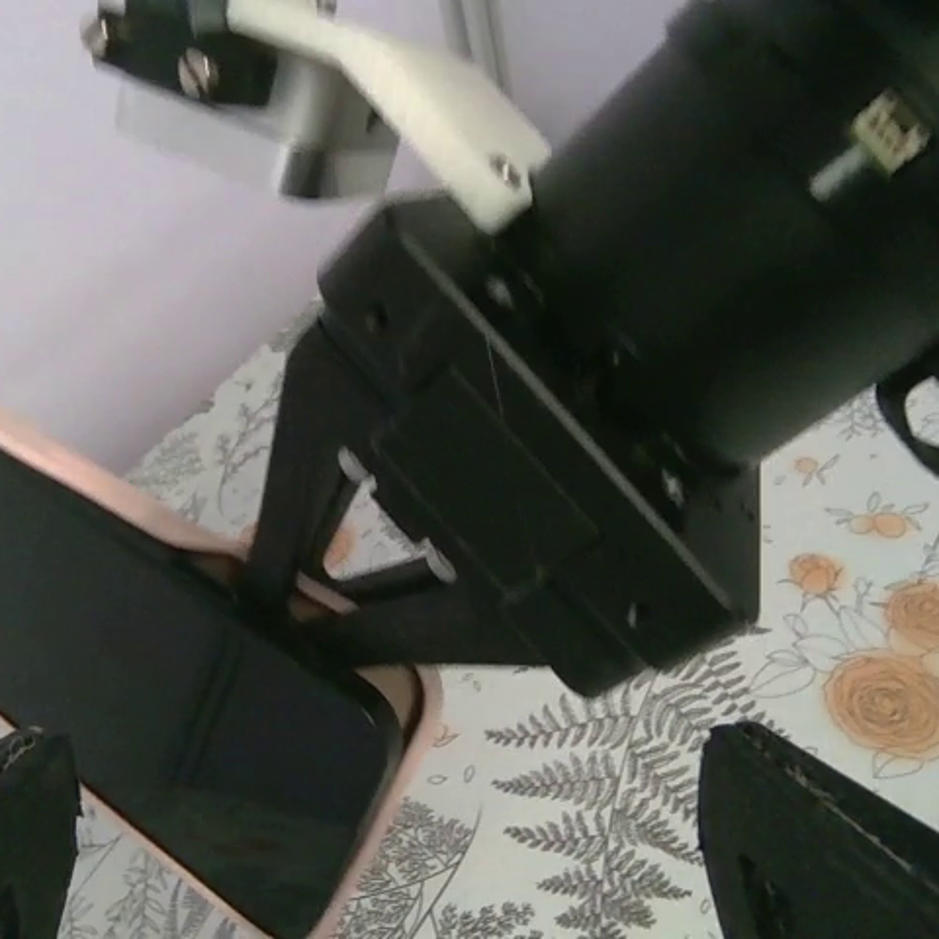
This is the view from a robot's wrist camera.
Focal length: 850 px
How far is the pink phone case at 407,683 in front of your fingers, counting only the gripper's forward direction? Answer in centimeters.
6.3
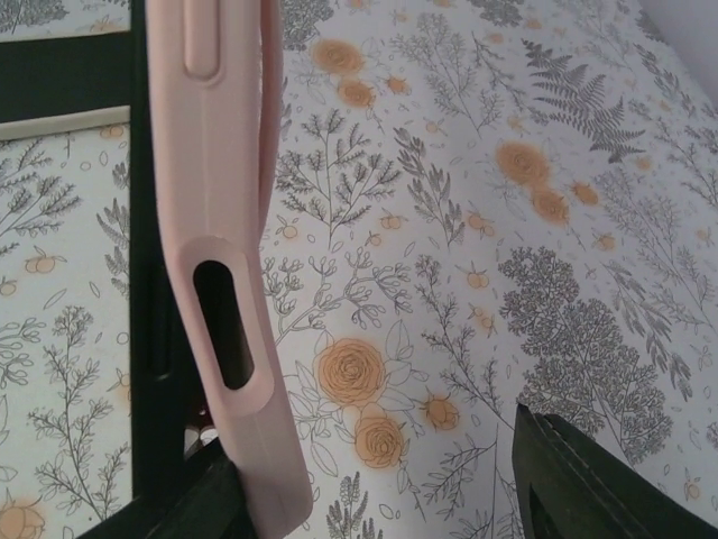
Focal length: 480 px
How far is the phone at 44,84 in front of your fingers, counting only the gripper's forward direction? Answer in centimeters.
24.0
